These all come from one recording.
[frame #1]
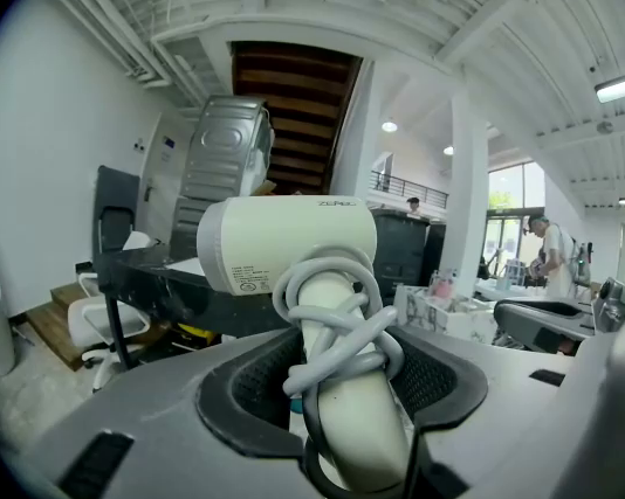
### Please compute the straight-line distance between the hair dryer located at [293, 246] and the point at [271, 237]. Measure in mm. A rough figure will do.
15 mm.

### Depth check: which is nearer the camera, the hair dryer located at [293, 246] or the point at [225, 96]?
The hair dryer located at [293, 246].

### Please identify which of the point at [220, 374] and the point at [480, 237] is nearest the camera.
The point at [220, 374].

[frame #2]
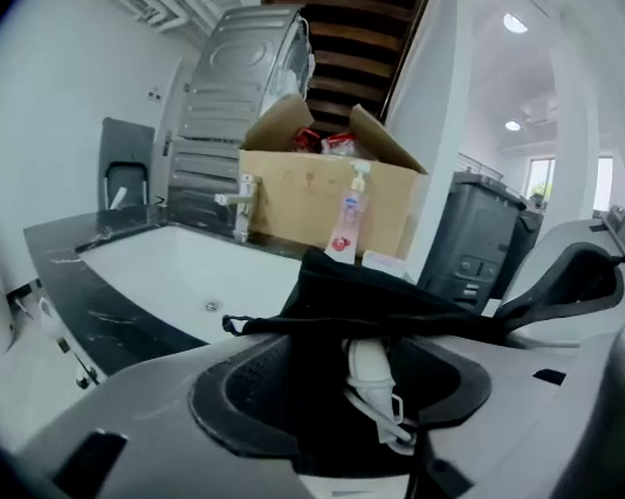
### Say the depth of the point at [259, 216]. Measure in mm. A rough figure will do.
550 mm.

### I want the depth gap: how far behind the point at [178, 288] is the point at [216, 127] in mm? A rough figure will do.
256 mm.

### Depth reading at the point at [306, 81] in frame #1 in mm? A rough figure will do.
1437 mm.

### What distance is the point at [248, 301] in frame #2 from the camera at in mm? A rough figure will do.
446 mm.

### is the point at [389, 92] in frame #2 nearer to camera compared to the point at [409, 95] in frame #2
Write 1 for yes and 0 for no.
0

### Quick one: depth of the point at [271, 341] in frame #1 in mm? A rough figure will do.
89 mm.

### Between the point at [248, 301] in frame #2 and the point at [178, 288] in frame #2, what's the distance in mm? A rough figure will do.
214 mm.

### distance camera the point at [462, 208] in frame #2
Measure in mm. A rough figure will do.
704 mm.

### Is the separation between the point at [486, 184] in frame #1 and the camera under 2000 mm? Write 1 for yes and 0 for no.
1

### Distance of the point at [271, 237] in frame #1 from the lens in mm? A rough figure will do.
113 mm.

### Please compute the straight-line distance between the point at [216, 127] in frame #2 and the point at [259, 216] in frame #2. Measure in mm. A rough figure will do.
580 mm.

